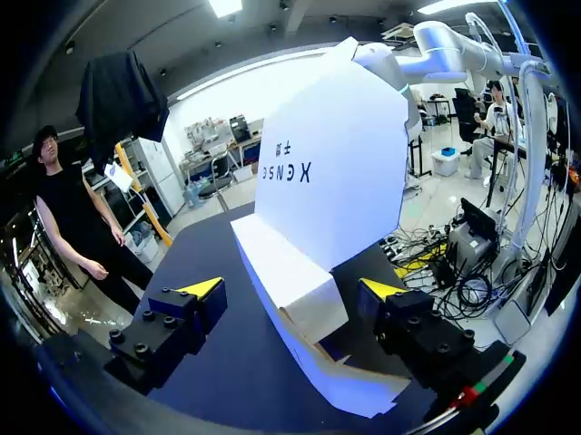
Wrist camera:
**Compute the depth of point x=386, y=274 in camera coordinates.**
0.30 meters

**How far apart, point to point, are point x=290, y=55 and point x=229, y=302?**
5.09 meters

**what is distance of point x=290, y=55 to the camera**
3.50 meters

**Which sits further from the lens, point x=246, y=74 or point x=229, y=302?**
Point x=246, y=74

